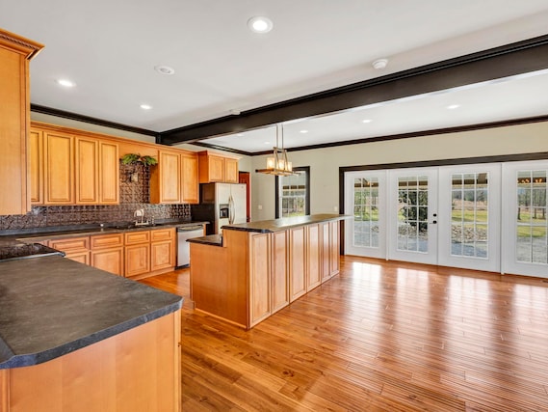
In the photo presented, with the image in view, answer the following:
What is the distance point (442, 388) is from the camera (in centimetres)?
195

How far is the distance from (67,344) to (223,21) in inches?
85.8

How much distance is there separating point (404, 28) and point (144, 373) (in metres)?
2.73

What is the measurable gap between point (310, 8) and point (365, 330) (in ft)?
9.41

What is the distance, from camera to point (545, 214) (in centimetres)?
440

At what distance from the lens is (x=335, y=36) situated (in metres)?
2.22

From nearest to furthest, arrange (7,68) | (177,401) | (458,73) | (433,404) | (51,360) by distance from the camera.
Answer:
(51,360), (177,401), (7,68), (433,404), (458,73)

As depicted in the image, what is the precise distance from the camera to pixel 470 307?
3330 millimetres

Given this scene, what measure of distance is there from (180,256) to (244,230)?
106 inches

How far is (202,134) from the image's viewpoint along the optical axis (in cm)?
477

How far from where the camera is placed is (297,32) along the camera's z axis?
2.17 metres

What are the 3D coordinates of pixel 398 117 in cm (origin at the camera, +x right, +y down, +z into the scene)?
(198, -141, 435)

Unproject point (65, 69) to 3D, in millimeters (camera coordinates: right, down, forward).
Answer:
(-2101, -1374, 2815)

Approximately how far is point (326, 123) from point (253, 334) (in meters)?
3.49

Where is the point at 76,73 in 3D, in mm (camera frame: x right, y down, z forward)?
(-2058, -1378, 2904)

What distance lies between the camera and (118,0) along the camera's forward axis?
184 centimetres

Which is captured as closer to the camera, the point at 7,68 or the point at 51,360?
the point at 51,360

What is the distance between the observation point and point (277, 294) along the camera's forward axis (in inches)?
130

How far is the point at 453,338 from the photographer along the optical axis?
8.60 feet

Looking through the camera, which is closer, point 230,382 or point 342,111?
point 230,382

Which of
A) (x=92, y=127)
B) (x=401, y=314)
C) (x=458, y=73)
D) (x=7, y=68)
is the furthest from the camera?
(x=92, y=127)

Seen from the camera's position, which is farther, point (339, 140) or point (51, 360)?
point (339, 140)

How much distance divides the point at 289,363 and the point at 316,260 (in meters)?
2.02
